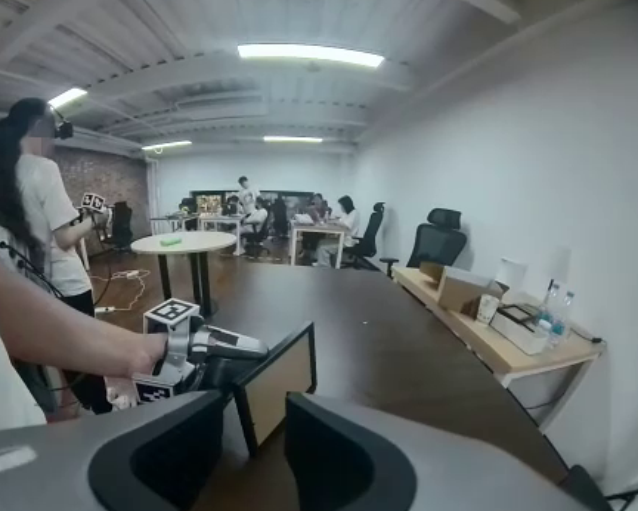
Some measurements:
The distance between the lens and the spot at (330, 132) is 4.8 meters.
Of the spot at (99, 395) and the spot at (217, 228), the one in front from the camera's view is the spot at (99, 395).
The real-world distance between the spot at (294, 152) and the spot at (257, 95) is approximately 2.0 meters.
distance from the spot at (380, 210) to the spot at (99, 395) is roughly 3.5 meters
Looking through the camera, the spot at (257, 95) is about 2.9 meters away.
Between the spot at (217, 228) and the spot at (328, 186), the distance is 2.6 meters.
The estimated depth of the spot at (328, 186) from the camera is 5.1 meters.
